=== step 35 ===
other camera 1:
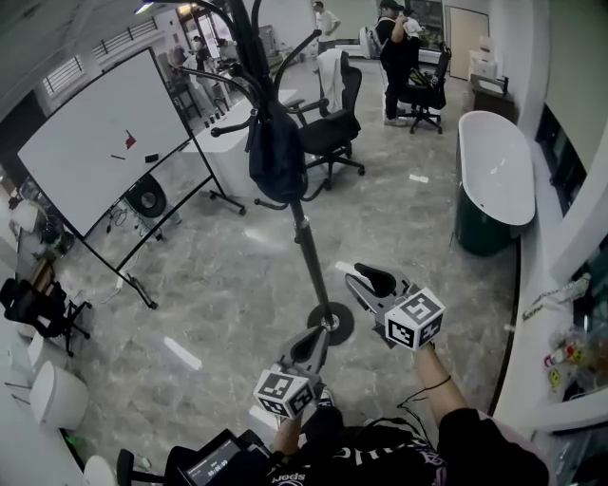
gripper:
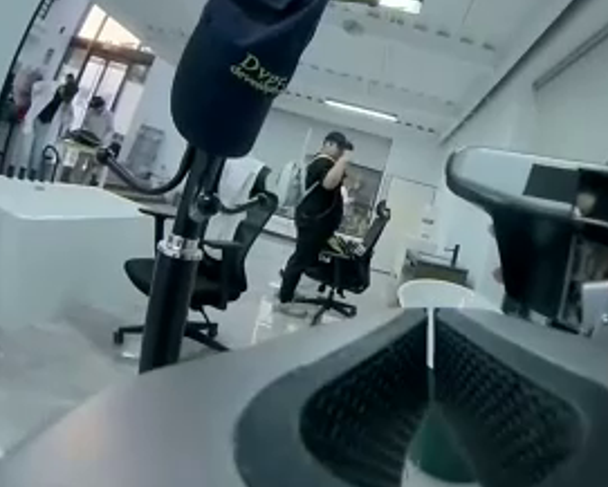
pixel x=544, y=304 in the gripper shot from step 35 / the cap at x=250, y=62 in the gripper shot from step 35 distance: 0.3 meters.
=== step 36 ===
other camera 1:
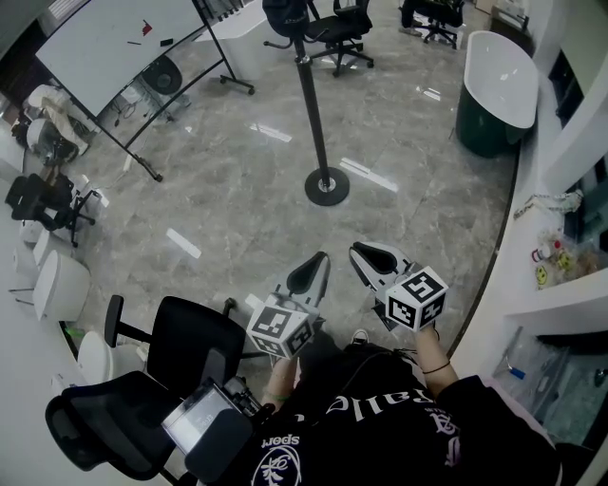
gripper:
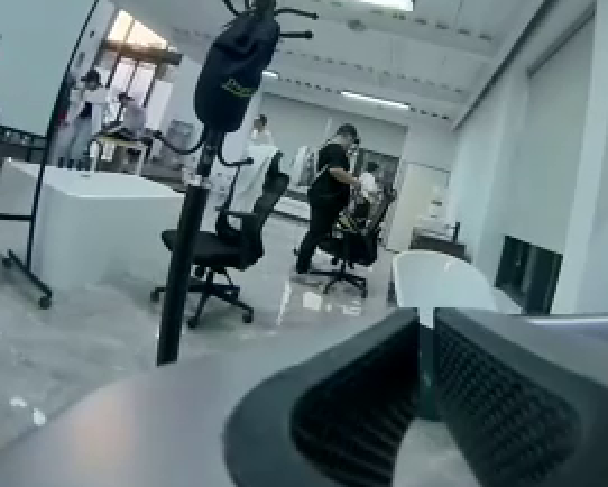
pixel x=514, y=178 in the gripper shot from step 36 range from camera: 2.7 meters.
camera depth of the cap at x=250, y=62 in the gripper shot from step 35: 0.3 meters.
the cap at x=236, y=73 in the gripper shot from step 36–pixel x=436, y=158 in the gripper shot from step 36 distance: 4.0 meters.
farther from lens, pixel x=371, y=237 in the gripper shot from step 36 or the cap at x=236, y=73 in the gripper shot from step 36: Pixel x=371, y=237 in the gripper shot from step 36.
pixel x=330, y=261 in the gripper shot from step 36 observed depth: 3.7 meters.
